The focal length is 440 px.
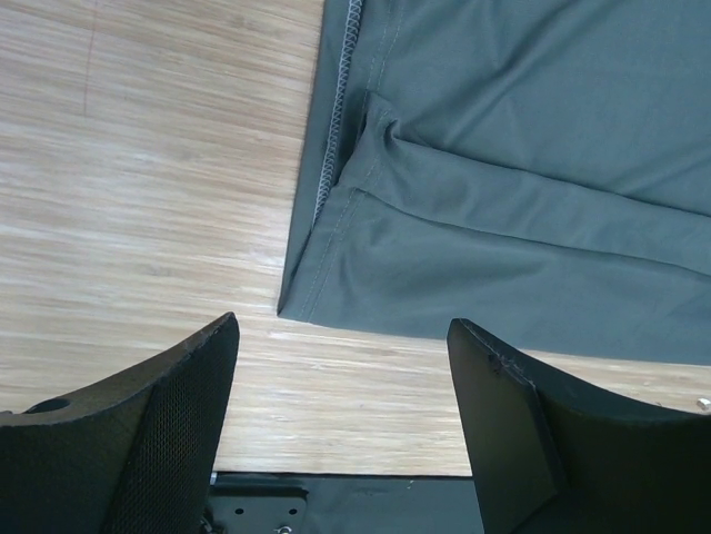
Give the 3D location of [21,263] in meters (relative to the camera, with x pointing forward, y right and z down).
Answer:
(0.234, -0.182, -0.003)

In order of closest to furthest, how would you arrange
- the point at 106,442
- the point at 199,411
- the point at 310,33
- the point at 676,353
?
the point at 106,442 → the point at 199,411 → the point at 310,33 → the point at 676,353

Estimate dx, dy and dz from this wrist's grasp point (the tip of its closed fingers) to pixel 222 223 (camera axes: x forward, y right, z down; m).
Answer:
(0.096, -0.072, -0.044)

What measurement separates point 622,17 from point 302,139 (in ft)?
0.630

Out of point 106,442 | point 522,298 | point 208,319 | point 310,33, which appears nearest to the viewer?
point 106,442

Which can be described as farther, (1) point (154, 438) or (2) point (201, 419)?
(2) point (201, 419)

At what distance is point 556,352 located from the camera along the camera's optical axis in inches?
12.99

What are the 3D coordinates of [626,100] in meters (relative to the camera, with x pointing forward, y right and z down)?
(0.261, 0.163, -0.102)

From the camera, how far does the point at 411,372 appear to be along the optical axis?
0.312 metres

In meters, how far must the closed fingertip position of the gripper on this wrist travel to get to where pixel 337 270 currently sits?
0.122

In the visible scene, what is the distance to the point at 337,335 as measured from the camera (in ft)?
0.948

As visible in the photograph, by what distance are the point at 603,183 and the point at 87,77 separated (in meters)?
0.302

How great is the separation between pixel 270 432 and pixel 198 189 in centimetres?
17.7

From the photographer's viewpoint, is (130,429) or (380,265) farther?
(380,265)

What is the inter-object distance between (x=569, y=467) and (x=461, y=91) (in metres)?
0.217

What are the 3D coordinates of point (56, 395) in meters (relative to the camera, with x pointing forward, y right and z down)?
(0.269, -0.187, 0.078)

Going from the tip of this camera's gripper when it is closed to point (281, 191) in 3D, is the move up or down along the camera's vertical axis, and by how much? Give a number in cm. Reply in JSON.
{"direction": "up", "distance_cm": 6.2}

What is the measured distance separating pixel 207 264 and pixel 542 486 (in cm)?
21.7

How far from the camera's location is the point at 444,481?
0.363m

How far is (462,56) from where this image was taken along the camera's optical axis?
234 millimetres

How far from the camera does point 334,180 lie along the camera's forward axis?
246 mm

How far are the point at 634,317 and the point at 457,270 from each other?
15.8 centimetres

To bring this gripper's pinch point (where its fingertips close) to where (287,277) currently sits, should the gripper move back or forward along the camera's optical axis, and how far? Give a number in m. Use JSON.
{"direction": "forward", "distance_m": 0.117}

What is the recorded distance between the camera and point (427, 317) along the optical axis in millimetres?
296

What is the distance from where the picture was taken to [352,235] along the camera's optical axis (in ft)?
0.861

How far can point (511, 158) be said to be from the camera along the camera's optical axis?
0.263m

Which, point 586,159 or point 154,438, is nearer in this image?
point 154,438
